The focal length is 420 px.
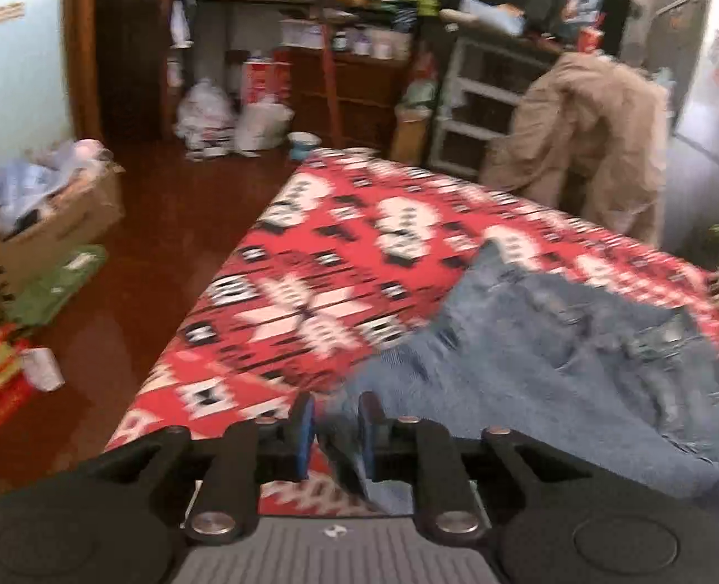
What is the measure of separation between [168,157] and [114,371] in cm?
118.7

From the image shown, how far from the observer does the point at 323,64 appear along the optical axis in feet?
4.899

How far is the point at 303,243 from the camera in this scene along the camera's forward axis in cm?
39.9

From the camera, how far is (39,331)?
0.833 m

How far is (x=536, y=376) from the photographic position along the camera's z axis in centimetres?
28.5

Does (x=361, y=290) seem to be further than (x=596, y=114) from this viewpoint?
No

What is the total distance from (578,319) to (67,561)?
0.406 meters

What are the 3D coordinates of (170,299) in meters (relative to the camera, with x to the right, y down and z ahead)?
(-0.501, 0.017, 1.025)

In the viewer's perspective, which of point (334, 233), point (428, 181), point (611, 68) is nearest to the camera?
point (334, 233)

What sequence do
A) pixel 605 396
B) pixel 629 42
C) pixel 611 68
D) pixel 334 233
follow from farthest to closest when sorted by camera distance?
pixel 629 42 → pixel 611 68 → pixel 334 233 → pixel 605 396

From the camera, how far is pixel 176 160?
1632mm

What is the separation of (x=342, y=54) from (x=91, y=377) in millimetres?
1493

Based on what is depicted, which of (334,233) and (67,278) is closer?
(334,233)

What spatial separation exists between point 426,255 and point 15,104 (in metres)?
1.410

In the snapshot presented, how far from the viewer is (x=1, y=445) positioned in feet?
1.941

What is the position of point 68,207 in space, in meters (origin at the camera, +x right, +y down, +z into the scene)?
(-0.819, -0.249, 0.946)

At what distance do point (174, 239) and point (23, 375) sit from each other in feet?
2.177

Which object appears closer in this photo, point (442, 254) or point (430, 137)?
point (442, 254)

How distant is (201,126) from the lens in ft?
5.715

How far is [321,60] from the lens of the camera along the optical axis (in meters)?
1.530

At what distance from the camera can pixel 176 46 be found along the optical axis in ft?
4.811

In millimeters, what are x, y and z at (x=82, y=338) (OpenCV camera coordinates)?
(-684, 110, 859)

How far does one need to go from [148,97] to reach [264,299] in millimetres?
1944
